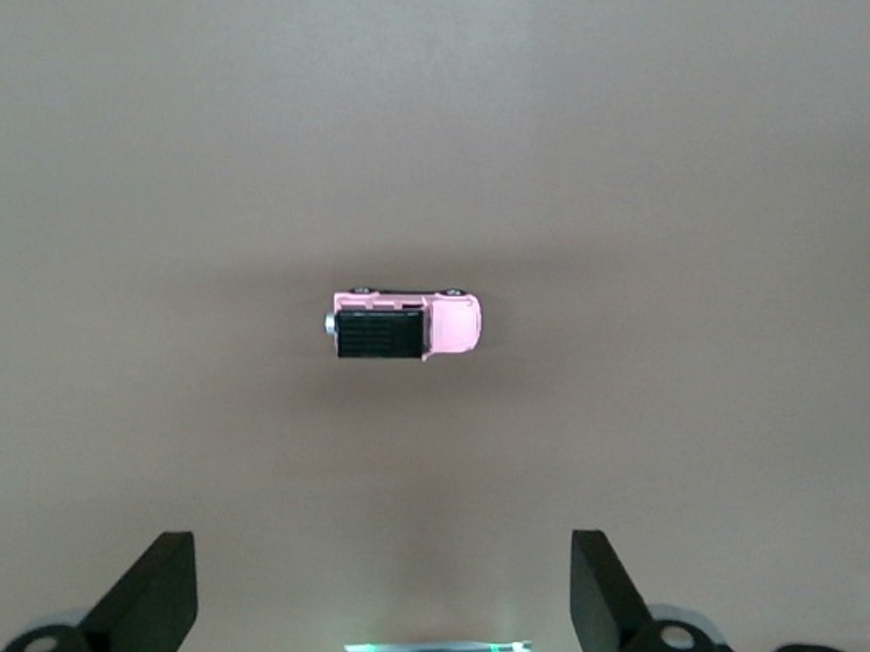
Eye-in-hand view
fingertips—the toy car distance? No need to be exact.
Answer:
360 mm
